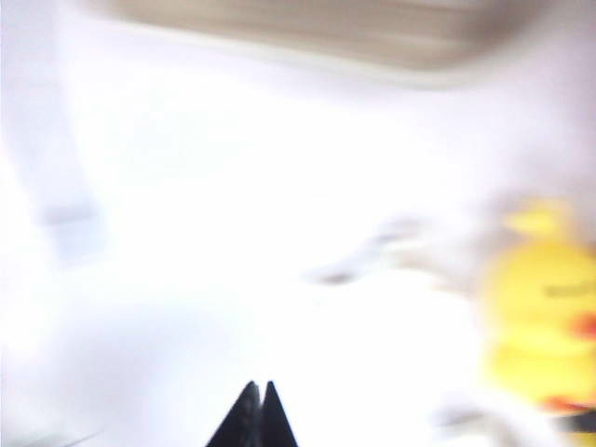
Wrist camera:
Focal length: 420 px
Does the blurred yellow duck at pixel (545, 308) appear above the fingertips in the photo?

Yes.

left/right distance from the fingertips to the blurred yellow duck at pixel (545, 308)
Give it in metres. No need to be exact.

0.09 m to the right.

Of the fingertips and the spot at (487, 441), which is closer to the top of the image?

The fingertips.

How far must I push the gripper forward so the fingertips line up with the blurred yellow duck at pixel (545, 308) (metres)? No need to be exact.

0.05 m.

